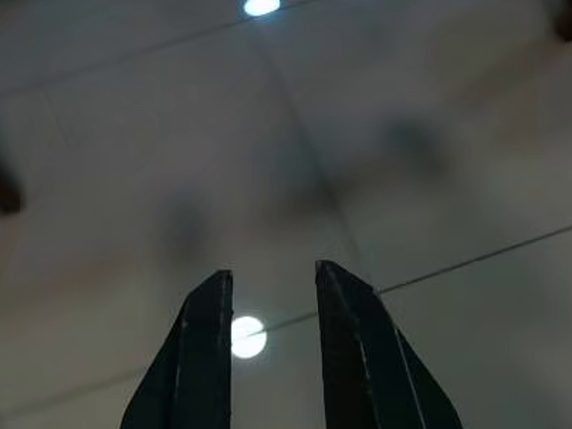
What's the spatial distance between the surface at (415, 97) and the surface at (418, 425), in millimetres? Answer: 908 mm
does the camera sit more than 1100 mm from the surface at (6, 236)
Yes or no? Answer: no
For this image, determine the depth of the surface at (148, 186). (Unit: millimetres) Answer: 862 mm
Tell me the distance from the viewpoint to the surface at (525, 24). (Unit: millimetres) Answer: 1000 mm
Which of the surface at (391, 411) or the surface at (484, 139) is the shorter distance from the camera? Answer: the surface at (391, 411)
What's the z-distance of the surface at (418, 425) from the camera, in millimetres? Answer: 72 mm
From the surface at (484, 139), how far is the surface at (525, 24), in millimetres? Answer: 241 mm
Determine the distance from the surface at (6, 236) to the surface at (391, 411). (Unit: millimetres) Answer: 866 mm
